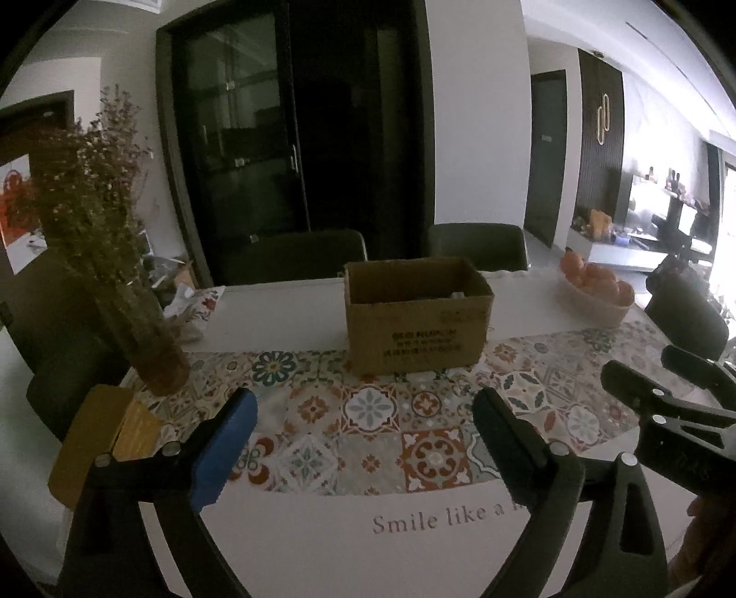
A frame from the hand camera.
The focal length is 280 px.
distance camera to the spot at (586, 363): 0.459 meters
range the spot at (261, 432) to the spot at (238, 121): 1.659 meters
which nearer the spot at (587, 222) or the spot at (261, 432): The spot at (261, 432)
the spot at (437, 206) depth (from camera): 1.472 meters
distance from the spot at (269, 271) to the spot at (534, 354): 0.736 meters
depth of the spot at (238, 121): 1.252 meters
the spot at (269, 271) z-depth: 0.811 meters
